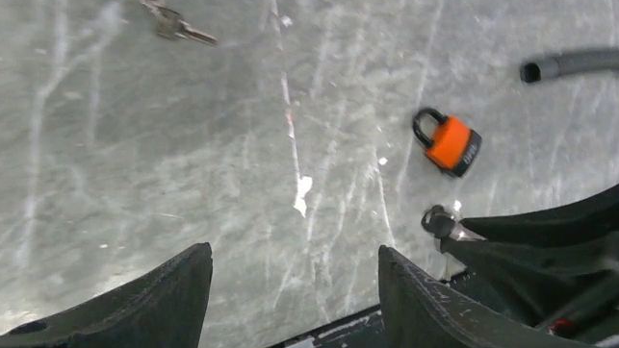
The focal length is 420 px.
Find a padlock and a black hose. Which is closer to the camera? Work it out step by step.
Padlock: at (451, 145), depth ≈ 38.0 cm
Black hose: at (585, 61), depth ≈ 45.3 cm
Comparison: 38.0 < 45.3
Closer to the camera: padlock
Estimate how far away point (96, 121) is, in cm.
26.5
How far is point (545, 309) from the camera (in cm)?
25.8
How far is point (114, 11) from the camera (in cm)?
26.0
